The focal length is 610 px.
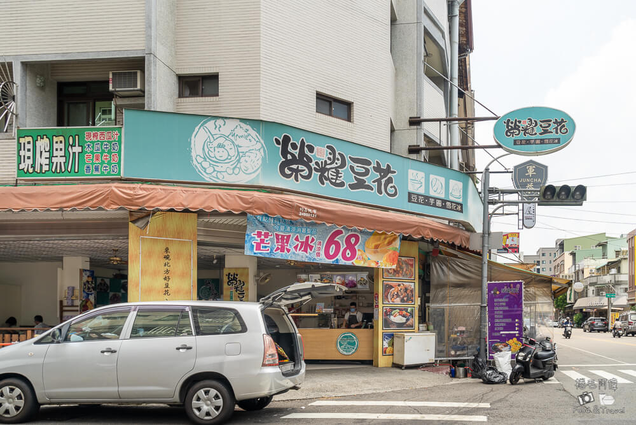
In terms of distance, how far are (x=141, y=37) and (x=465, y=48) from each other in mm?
25974

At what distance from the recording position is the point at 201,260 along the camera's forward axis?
19.3 m

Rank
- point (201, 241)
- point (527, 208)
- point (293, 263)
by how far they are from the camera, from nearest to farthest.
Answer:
point (201, 241)
point (293, 263)
point (527, 208)

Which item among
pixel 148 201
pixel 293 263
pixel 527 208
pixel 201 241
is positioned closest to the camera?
pixel 148 201

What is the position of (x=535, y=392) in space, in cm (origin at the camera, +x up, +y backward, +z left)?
(-361, -1227, -435)

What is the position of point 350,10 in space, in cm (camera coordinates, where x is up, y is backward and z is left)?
(574, -1744, -91)

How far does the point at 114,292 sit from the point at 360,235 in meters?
10.4

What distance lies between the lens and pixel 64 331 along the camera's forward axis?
9.16 m

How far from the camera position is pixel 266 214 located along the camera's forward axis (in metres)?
13.0

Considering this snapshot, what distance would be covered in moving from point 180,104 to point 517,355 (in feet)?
33.4

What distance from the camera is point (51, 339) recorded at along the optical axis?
9141mm

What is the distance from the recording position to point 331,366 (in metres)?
16.7

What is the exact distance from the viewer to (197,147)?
13.1 meters

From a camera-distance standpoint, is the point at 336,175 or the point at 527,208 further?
the point at 527,208

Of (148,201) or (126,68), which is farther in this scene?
(126,68)

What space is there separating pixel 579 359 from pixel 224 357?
17.2 meters

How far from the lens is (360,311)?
715 inches

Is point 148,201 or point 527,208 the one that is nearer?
point 148,201

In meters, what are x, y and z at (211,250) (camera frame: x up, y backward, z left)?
(-1.05, -16.84, 2.93)

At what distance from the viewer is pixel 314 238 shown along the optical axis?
14203mm

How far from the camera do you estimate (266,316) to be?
9.54 meters

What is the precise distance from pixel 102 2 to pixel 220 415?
10.7 m

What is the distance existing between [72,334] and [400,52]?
15.4 metres
